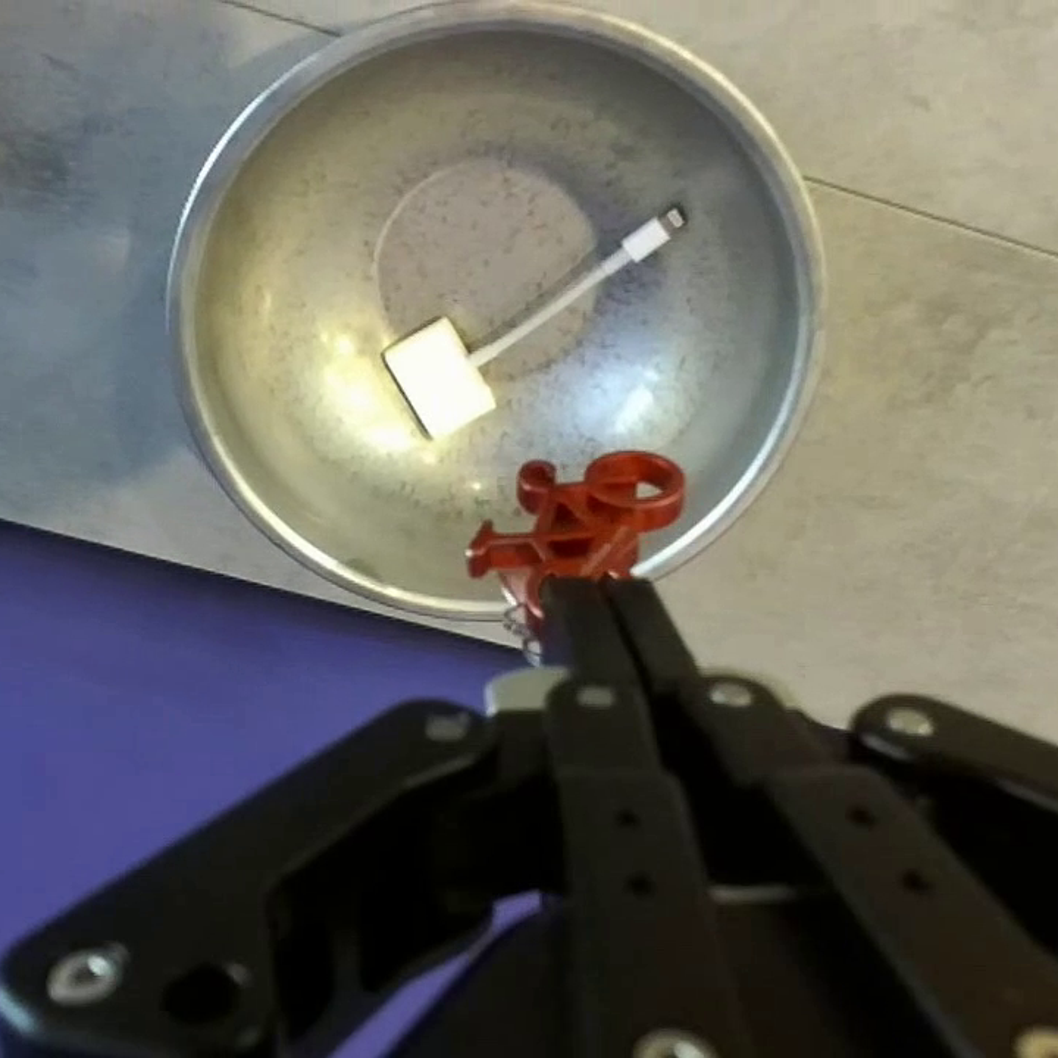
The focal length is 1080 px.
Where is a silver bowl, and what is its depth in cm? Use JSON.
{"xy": [479, 137], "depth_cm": 35.5}
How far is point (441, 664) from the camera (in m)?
0.501
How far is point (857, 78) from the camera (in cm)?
35.5
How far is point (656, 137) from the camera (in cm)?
33.4
